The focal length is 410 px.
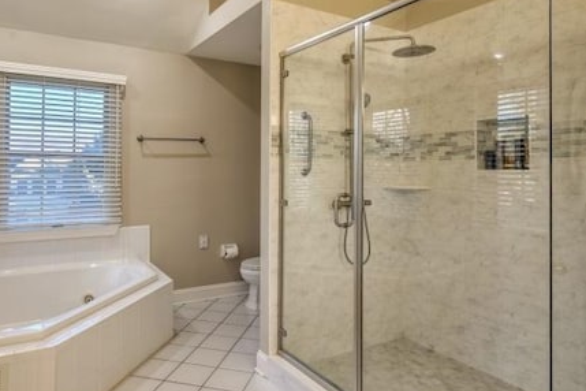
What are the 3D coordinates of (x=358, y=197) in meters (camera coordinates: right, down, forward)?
(0.34, 0.01, 2.23)

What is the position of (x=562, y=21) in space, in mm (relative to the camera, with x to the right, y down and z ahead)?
(1090, -712, 1788)

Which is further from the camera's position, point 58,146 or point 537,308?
point 58,146

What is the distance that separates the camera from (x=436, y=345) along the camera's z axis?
2.62 metres

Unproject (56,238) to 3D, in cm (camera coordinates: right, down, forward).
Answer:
(-179, 33, 298)

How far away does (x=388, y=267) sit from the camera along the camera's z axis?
254cm

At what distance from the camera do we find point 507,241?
229 centimetres

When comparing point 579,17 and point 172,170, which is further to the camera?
point 172,170

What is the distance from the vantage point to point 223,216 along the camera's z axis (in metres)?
3.80

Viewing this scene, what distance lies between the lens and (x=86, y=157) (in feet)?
10.1

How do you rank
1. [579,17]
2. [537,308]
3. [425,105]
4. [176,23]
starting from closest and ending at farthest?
[579,17] → [537,308] → [425,105] → [176,23]

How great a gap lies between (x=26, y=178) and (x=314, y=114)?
2142 millimetres

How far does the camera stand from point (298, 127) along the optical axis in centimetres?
246

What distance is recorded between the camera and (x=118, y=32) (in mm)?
3103

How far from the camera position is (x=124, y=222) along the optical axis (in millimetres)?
3292

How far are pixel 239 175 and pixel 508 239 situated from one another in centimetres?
232

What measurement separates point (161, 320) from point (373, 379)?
1.39 metres

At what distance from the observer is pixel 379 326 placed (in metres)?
2.43

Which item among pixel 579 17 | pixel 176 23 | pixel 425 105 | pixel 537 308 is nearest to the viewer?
pixel 579 17

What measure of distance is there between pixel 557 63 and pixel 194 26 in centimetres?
250

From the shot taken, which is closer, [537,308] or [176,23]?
[537,308]

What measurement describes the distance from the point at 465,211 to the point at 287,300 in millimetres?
1145

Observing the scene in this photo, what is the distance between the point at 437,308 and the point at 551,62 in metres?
1.50
